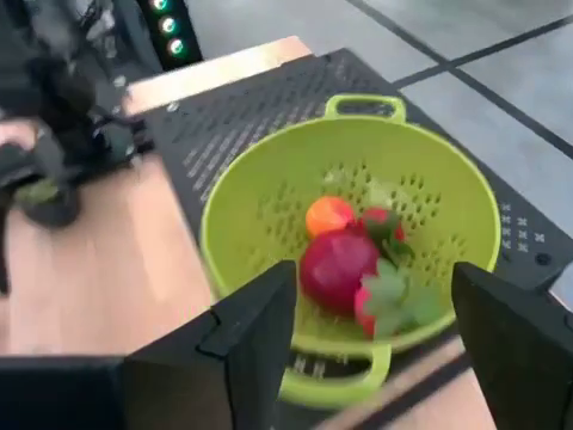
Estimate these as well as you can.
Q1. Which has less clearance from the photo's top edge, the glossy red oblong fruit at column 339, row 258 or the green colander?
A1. the green colander

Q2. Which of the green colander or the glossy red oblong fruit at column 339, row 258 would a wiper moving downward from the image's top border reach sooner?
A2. the green colander

